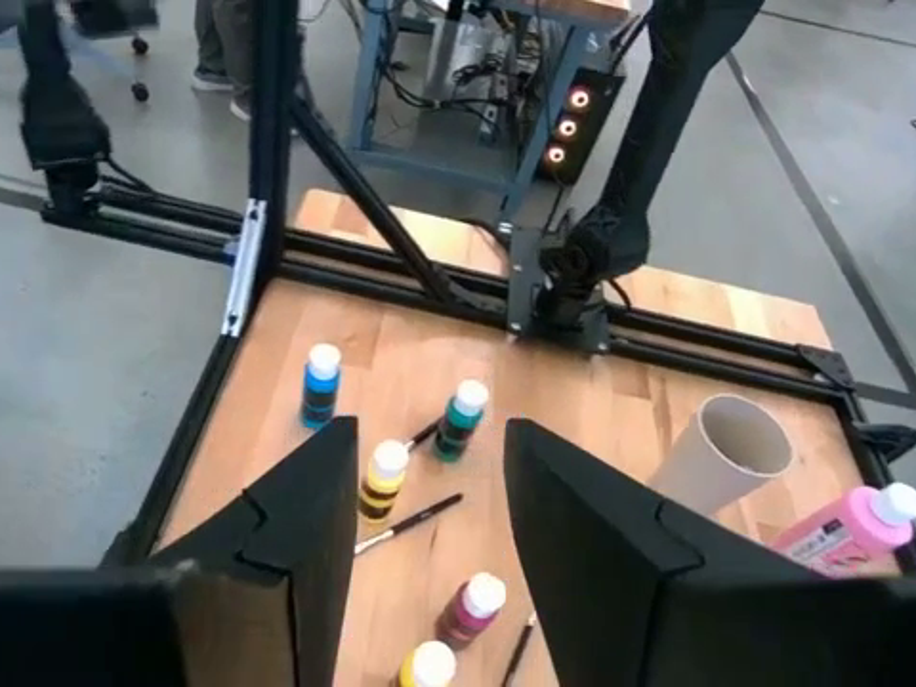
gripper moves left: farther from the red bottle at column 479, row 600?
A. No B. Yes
B.
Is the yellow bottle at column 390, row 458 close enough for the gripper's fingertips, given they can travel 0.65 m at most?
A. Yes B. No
A.
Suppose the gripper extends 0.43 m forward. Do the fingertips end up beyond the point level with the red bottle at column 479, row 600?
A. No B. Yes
B.
